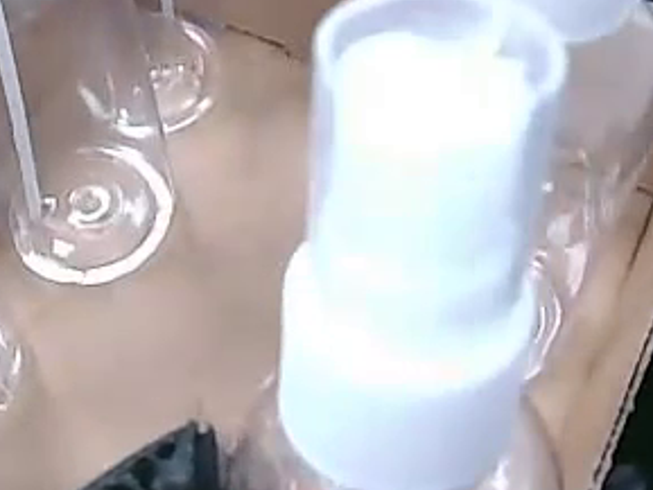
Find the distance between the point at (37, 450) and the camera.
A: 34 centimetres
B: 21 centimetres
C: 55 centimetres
B
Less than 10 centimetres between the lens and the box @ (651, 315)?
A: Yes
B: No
B
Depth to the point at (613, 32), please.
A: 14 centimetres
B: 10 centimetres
A
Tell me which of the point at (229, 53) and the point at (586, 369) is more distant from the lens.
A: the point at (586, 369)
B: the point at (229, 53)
B
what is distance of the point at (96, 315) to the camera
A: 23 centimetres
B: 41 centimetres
A
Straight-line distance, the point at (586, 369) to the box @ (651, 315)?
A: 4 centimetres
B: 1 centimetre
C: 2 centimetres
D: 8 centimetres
A
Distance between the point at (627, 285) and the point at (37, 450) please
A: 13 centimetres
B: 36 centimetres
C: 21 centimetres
A
